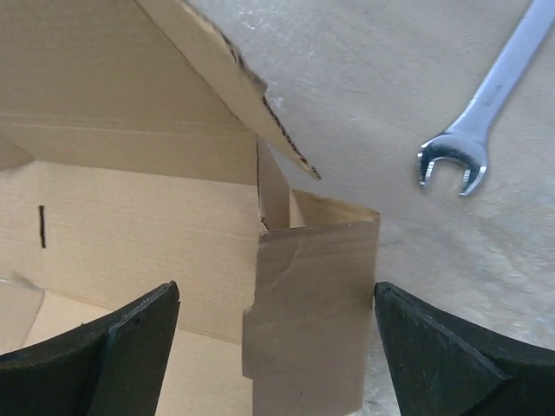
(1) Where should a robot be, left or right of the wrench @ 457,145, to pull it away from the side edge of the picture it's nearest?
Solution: Left
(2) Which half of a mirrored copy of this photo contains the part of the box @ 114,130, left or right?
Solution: Right
